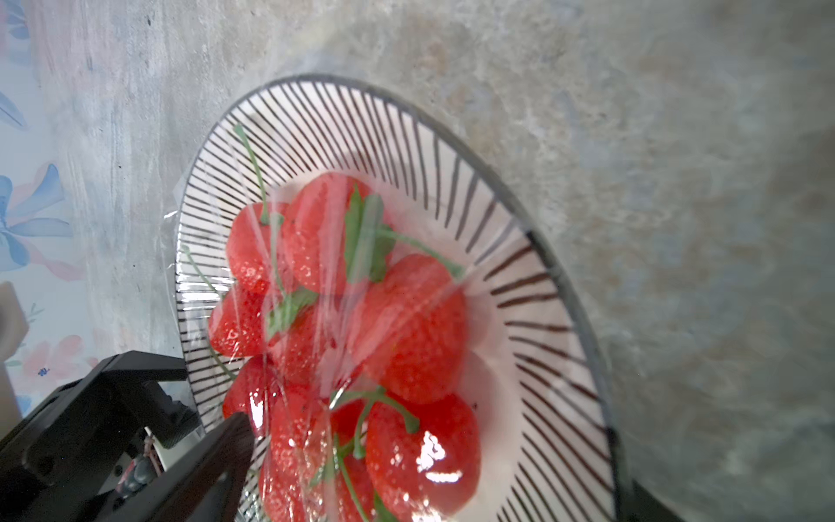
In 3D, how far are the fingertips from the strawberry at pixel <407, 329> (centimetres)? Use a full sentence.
The distance from the fingertips to the strawberry at pixel <407, 329> is 3.3 centimeters.
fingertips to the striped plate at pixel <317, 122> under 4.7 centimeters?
nope
